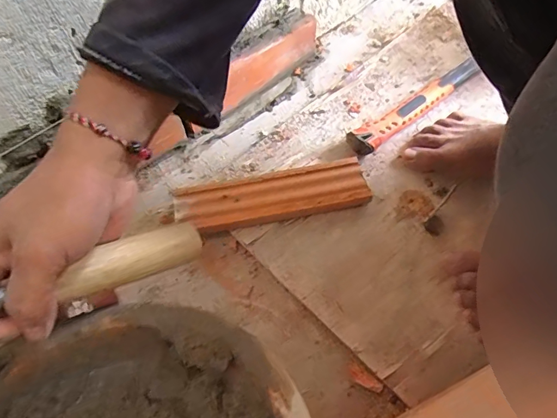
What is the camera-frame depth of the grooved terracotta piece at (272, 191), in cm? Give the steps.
Opposite edges: (173, 215), (366, 181)
Actual size across the line of sight ≈ 23.3 cm
Apparent size = √((366 - 173)² + (215 - 181)²) = 196 px
Focal length ≈ 430 px
Depth = focal length × actual size / apparent size = 430 × 23.3 / 196 = 51.1 cm
